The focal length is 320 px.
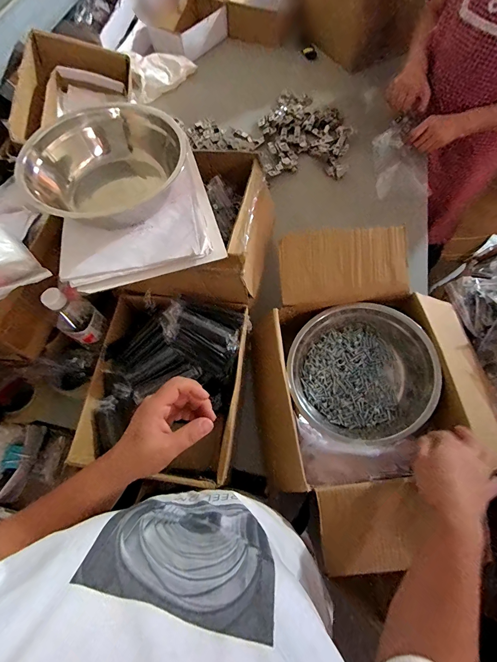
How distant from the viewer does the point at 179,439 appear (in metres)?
0.328

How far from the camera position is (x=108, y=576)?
248 millimetres

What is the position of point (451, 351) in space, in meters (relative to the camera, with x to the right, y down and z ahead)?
(0.350, 0.035, 0.546)

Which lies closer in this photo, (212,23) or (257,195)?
(257,195)

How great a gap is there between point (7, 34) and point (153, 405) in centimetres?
86.9

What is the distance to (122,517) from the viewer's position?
30.6 centimetres

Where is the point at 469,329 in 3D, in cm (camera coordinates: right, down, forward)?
(44.4, -0.3, 63.6)

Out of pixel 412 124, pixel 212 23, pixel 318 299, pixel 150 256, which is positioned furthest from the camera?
pixel 212 23

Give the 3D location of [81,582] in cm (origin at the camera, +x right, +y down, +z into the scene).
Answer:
(-12.7, 19.2, 24.1)

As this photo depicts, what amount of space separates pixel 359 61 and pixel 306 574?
1379 mm

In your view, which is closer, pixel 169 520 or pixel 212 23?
pixel 169 520

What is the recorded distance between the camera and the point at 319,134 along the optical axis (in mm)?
924

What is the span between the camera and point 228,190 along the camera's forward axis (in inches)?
24.58

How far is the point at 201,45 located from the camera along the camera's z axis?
108.5 cm

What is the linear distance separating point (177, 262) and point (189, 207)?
106 mm

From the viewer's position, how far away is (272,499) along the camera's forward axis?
52.7 centimetres

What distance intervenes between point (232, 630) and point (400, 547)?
0.300 m

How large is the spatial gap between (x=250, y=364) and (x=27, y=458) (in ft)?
1.565

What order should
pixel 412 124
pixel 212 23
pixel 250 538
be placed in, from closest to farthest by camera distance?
pixel 250 538 → pixel 412 124 → pixel 212 23

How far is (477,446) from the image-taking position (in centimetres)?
41.9

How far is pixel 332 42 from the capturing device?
105.3 centimetres

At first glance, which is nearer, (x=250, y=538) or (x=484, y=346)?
(x=250, y=538)

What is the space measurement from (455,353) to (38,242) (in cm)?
73.2
